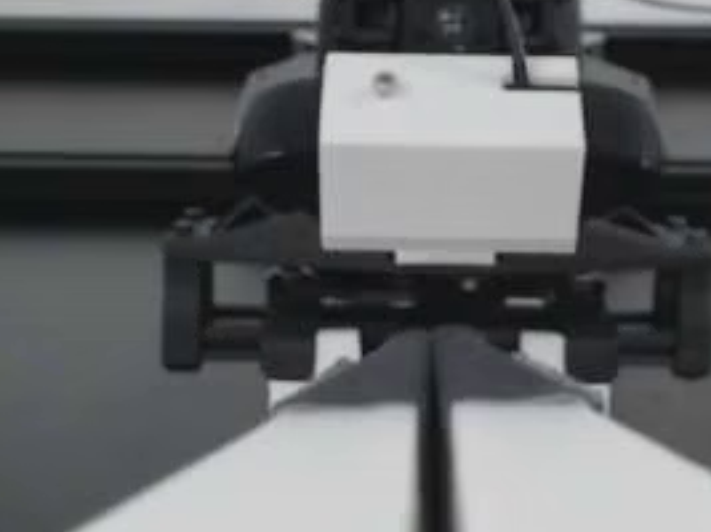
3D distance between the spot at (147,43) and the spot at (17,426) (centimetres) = 35.2
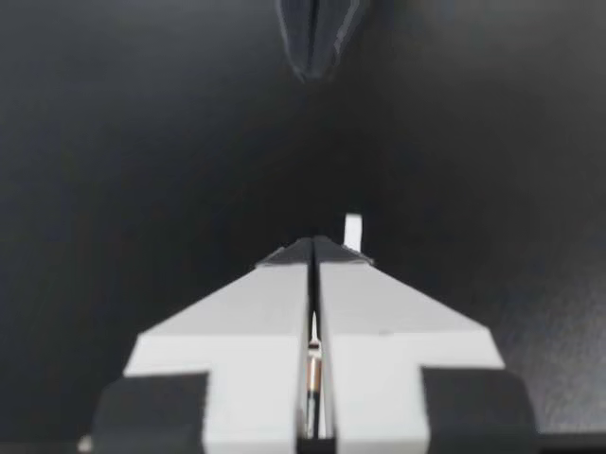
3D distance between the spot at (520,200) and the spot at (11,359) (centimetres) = 28.8
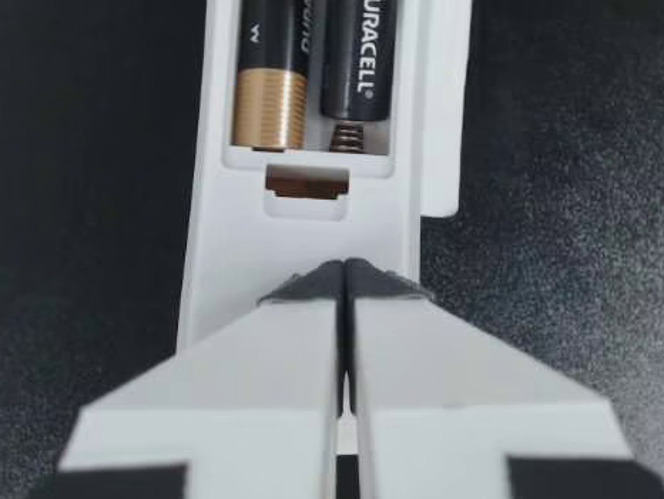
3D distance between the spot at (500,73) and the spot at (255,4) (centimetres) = 5.7
